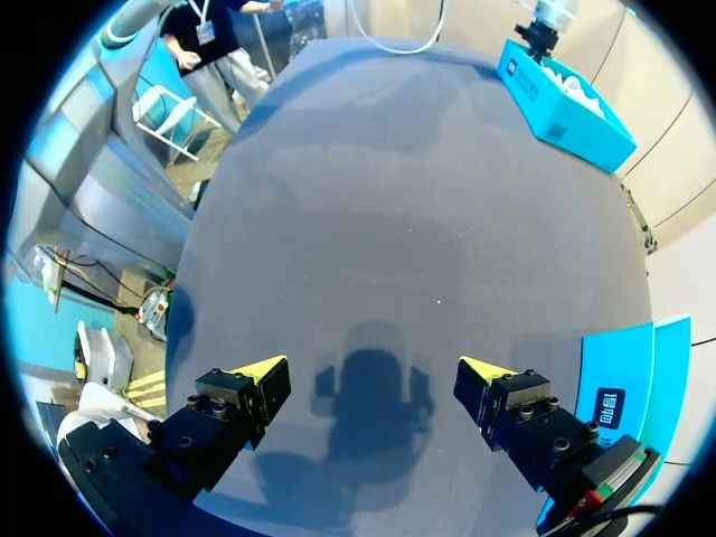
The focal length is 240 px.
Q: Need to know if point (293, 91) is further from the camera than point (339, 180). Format: JSON
A: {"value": true}
Q: Does the camera see point (226, 363) at a greater distance than point (512, 408)? Format: JSON
A: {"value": true}
Q: Work out how far point (389, 101) is from the camera's viewpoint. (Unit: centimetres) Roughly is fine. Format: JSON
A: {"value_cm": 38}
